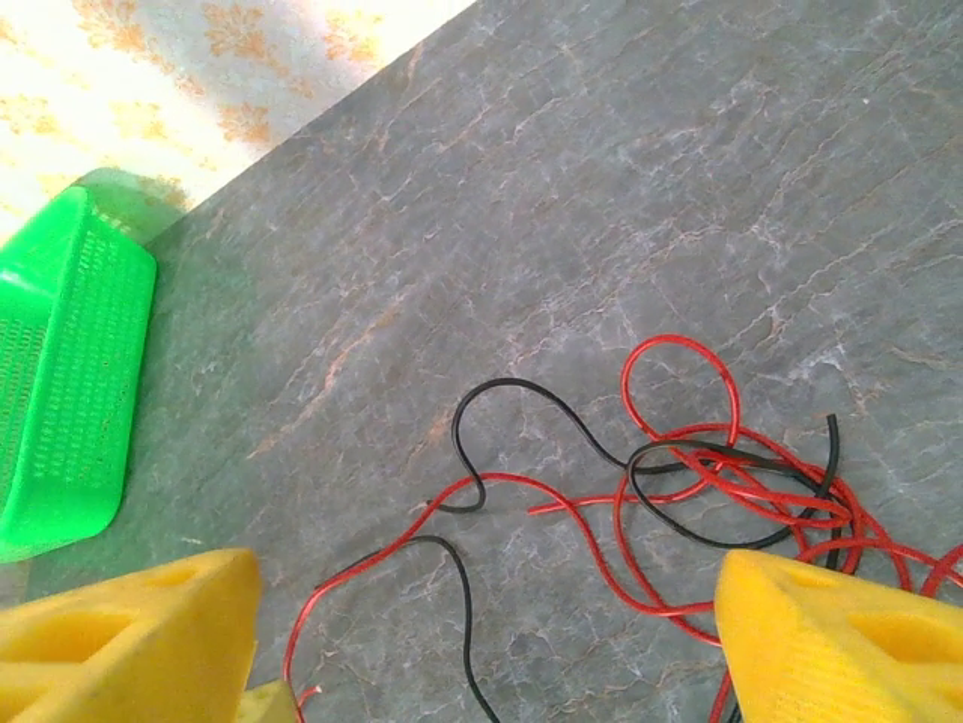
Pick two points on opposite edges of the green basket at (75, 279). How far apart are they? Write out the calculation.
Actual size ≈ 33.7 cm
Opposite edges: (78, 189), (78, 539)
Size in pixels = 539 - 189 = 350 px
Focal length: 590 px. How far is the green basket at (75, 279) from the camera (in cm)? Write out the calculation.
Depth = focal length × actual size / size in pixels = 590 × 33.7 / 350 = 56.8 cm
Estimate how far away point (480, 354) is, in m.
0.356
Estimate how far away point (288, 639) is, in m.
0.373
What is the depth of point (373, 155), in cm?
48.2
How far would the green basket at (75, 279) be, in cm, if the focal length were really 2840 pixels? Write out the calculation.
Depth = focal length × actual size / size in pixels = 2840 × 33.7 / 350 = 273.5 cm
